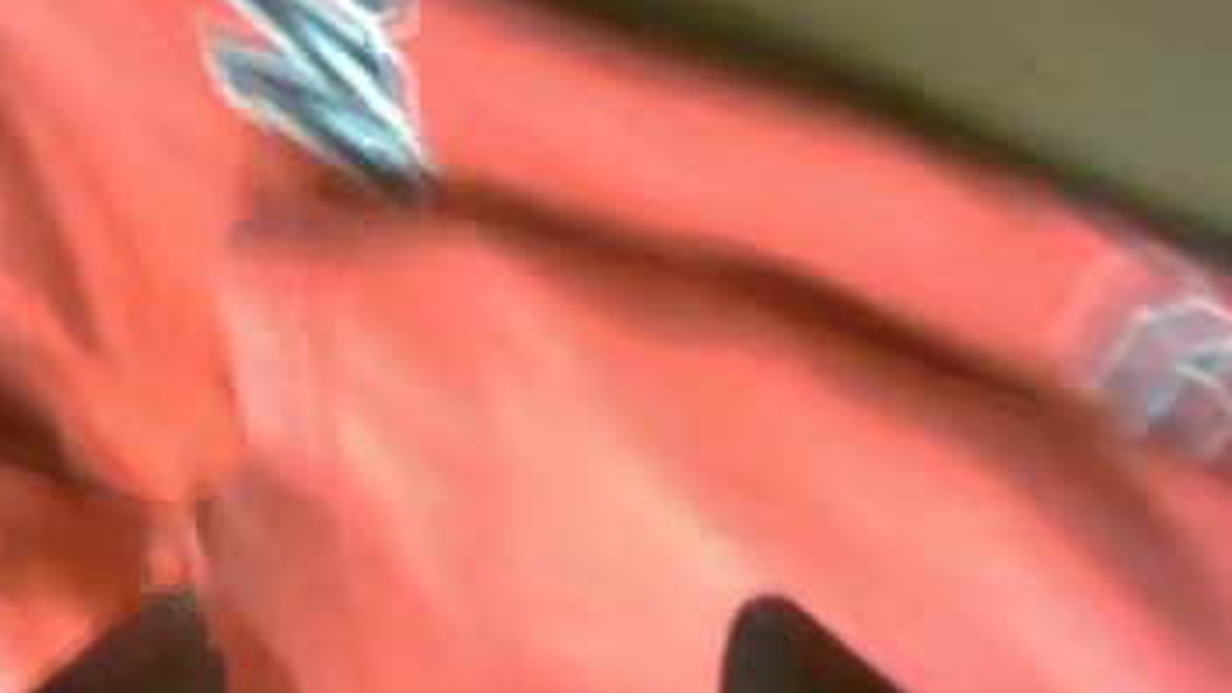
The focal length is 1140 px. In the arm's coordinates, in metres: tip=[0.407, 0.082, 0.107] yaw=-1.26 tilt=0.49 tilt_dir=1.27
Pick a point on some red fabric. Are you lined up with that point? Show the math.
Red fabric: at (729, 358)
Where the gripper would land: (705, 374)
Error right in the picture ≈ 0.004 m
Error up in the picture ≈ 0.002 m
Picture right, in the arm's axes = (cos(yaw), sin(yaw)) = (cos(-1.26), sin(-1.26)) = (0.306, -0.952)
Picture up, in the arm's axes = (-sin(yaw), cos(yaw)) = (0.952, 0.306)
Move = error right × picture right + error up × picture up = 0.004 × (0.306, -0.952) + 0.002 × (0.952, 0.306) = (0.003, -0.003) m
Goal = tip + move = (0.407, 0.082) + (0.003, -0.003) = (0.410, 0.079) m
Length of the move = √(0.003² + (-0.003)²) = 0.004 m
Lined up (within 0.02 m)? 0.004 < 0.02, so yes
